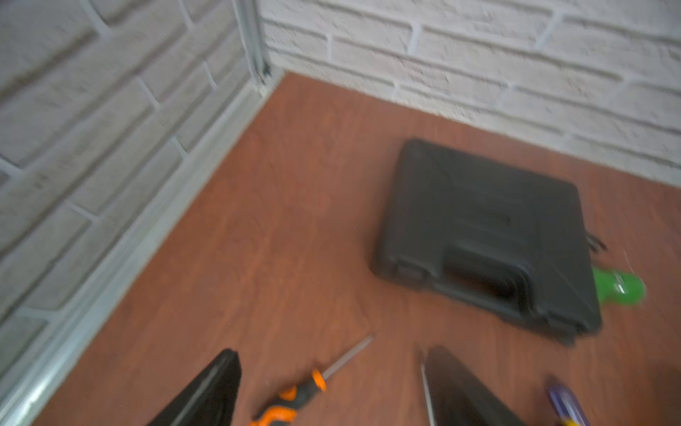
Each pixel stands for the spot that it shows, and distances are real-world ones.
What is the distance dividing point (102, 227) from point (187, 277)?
13.9 cm

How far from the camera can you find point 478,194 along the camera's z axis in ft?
0.974

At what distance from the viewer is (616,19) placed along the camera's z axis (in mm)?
308

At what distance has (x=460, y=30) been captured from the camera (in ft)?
1.217

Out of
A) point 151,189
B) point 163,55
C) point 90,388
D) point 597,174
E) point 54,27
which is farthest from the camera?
point 597,174

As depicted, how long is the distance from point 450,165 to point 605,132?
1.075 ft

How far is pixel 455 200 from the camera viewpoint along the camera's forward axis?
0.291 metres

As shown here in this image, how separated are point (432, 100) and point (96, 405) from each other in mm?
629

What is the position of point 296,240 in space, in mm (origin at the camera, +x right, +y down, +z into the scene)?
(-54, 27, 334)

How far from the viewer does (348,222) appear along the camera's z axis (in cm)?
35.0

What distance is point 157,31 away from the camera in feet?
1.004

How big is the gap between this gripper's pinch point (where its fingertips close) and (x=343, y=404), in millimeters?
205

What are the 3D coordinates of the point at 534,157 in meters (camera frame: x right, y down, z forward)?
(0.364, -0.107, 0.435)

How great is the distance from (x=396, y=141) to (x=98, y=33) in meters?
0.406

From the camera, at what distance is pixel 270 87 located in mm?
482

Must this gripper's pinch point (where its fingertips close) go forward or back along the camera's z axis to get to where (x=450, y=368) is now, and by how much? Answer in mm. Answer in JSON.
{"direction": "back", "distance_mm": 17}

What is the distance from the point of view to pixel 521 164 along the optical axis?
0.425m

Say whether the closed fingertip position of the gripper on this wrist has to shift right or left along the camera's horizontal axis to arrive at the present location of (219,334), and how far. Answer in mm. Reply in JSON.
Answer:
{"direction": "left", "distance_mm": 135}

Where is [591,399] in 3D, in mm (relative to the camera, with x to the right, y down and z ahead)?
(286, 186, 264)

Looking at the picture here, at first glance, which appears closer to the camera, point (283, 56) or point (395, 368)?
point (395, 368)

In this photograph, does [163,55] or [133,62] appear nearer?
[133,62]

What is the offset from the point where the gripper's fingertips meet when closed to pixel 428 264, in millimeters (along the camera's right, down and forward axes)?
(101, -6, 161)

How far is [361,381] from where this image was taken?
262 millimetres

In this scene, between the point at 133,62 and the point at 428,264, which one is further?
the point at 133,62

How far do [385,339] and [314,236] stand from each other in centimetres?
15.2

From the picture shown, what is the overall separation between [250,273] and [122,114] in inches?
9.72

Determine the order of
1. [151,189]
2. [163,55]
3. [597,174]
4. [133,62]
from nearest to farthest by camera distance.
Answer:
[133,62] → [163,55] → [151,189] → [597,174]
